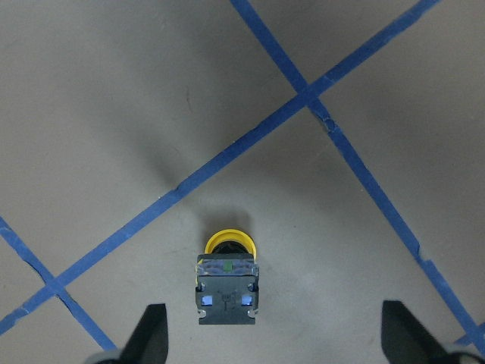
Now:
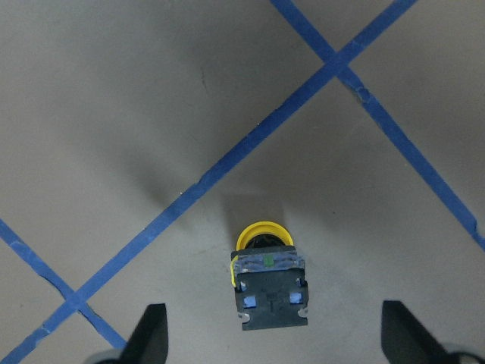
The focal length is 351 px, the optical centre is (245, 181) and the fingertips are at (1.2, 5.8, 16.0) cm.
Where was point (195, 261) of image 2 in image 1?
[166, 259]
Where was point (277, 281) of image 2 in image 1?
[232, 284]
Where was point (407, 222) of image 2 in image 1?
[359, 241]
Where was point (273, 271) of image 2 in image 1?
[229, 275]
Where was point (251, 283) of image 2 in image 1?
[210, 285]
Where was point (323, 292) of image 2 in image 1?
[279, 296]
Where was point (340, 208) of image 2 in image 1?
[301, 223]
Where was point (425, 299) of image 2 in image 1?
[369, 310]
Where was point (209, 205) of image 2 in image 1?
[184, 210]
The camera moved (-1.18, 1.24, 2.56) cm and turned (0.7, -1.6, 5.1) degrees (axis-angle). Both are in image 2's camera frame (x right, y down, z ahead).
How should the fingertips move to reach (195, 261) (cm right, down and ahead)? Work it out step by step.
Same point in image 1: (166, 259)
Lens distortion: small, but the shift is too small to rely on once the turn is undone
Estimated depth ≈ 23.5 cm
Right of the camera = (x − centre x) × depth ÷ focal length = (195 − 245) × 23.5 ÷ 351 = -3.3 cm
Down from the camera = (y − centre y) × depth ÷ focal length = (261 − 181) × 23.5 ÷ 351 = 5.4 cm
From the fingertips = (right, down, depth) − fingertips = (-3.3, 5.4, 23.5) − (1.2, 5.8, 16.0) = (-4.5, -0.4, 7.5) cm
Between the fingers? no
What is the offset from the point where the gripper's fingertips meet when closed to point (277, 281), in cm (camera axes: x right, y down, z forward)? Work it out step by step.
Same point in image 1: (232, 284)
Lens distortion: small
Without the rotation = (232, 284) rotated by (-0.7, 1.6, -5.1) degrees = (251, 289)
Parallax in x = 251 − 277 = -26 px
Pixels from centre = 251 − 245 = 6 px
Depth = (focal length × move right − pixels from centre × move ahead) ÷ parallax = (351 × (-1.18) − 6 × 2.56) ÷ (-26) = (-414.18 − 15.36) ÷ (-26) = -429.54 ÷ (-26) = 16.5 cm
Right of the camera = (x − centre x) × depth ÷ focal length = (277 − 245) × 16.5 ÷ 351 = 1.5 cm
Down from the camera = (y − centre y) × depth ÷ focal length = (281 − 181) × 16.5 ÷ 351 = 4.7 cm
From the fingertips = (right, down, depth) − fingertips = (1.5, 4.7, 16.5) − (1.2, 5.8, 16.0) = (0.3, -1.1, 0.5) cm
Between the fingers? maybe
